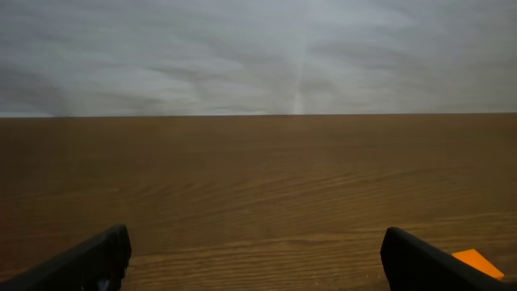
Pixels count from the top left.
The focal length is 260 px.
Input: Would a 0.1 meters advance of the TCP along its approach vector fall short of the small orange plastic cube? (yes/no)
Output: yes
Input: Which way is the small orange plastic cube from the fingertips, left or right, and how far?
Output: right 0.254 meters
